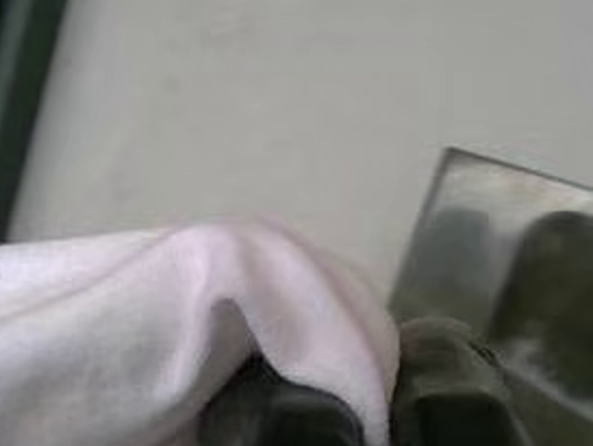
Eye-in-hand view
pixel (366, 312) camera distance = 7.8 centimetres
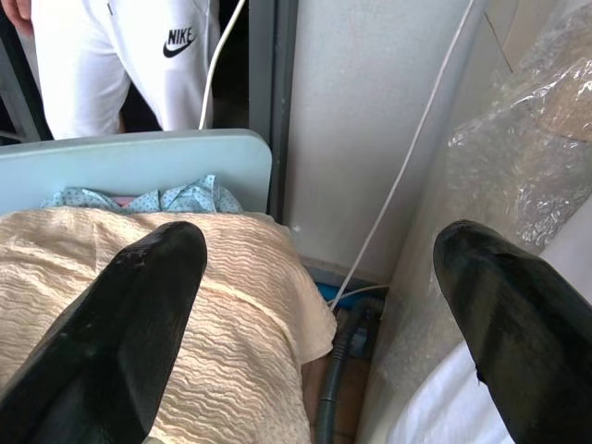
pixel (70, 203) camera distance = 40.0 centimetres
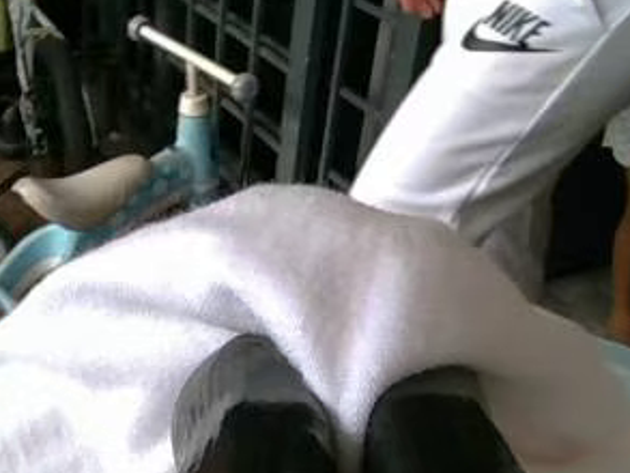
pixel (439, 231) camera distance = 9.9 centimetres
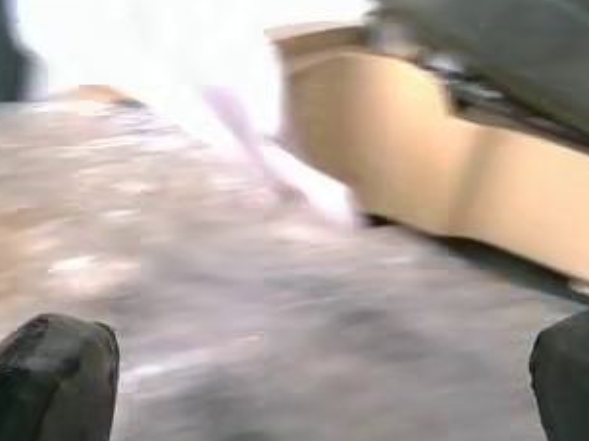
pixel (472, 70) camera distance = 44.9 centimetres
